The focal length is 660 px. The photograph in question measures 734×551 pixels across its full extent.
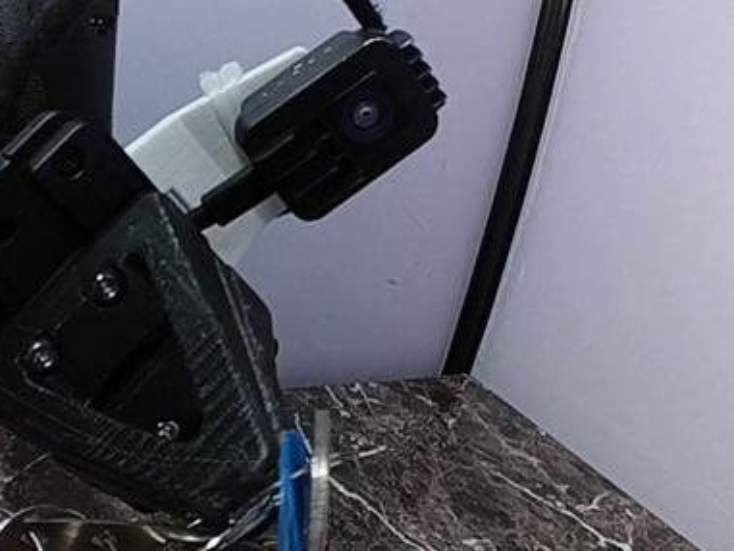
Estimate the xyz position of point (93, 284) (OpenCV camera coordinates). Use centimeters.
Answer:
(-5.9, 0.2, 13.4)

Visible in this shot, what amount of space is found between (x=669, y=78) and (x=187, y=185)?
2.215 ft

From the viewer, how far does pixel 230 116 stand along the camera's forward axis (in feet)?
0.577

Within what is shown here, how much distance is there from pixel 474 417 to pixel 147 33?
56.2 cm

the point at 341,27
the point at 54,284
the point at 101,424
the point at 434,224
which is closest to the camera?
the point at 101,424

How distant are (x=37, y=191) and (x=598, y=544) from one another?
60.2 cm

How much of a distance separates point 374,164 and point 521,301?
28.73 inches

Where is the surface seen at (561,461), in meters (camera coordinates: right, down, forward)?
(0.226, 0.212, 0.719)

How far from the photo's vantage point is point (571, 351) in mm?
801

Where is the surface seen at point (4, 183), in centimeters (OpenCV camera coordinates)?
(-8.1, -2.0, 13.2)

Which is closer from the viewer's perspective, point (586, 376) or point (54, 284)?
point (54, 284)

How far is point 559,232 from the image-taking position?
0.826 metres

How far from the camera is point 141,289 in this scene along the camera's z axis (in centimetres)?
13.8

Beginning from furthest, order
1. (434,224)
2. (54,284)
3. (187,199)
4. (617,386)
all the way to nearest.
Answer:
(434,224) > (617,386) > (187,199) > (54,284)

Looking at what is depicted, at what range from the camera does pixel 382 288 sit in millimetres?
835

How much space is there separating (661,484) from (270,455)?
704 mm

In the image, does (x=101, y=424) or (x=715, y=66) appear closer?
(x=101, y=424)

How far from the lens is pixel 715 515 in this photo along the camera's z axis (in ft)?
2.020

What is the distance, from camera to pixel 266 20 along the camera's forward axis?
61.9 cm

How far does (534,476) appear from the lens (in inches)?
26.68

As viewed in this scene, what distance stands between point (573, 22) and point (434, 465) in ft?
1.899

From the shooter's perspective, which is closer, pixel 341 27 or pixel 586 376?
pixel 341 27

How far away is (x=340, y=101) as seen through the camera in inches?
6.51
